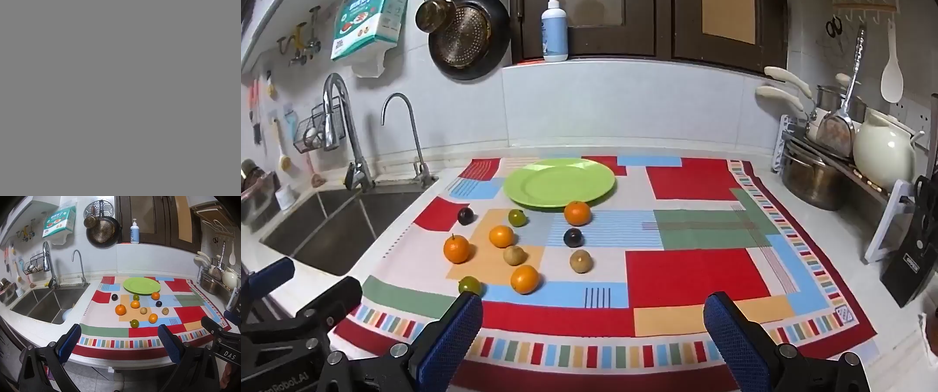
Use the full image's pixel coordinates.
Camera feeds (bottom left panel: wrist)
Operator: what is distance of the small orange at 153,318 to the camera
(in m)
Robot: 0.287 m
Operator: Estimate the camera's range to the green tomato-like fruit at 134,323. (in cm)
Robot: 27.9 cm
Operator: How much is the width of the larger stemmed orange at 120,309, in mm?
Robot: 40 mm
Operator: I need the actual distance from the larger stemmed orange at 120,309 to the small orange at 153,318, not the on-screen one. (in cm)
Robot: 11.7 cm
